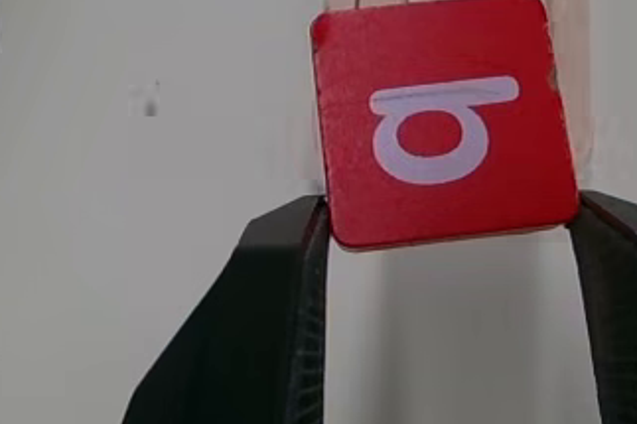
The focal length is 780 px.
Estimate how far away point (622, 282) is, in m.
0.082
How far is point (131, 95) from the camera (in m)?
0.186
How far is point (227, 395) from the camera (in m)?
0.064
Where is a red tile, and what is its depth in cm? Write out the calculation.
Position in the image: (444, 139)
Edges: (323, 133), (560, 107)
Span in pixels = sqrt((560 - 323)**2 + (133 - 107)**2) = 238 px
True span ~ 3.1 cm
Depth = focal length * true span / span in pixels = 780 * 3.1 / 238 = 10.2 cm
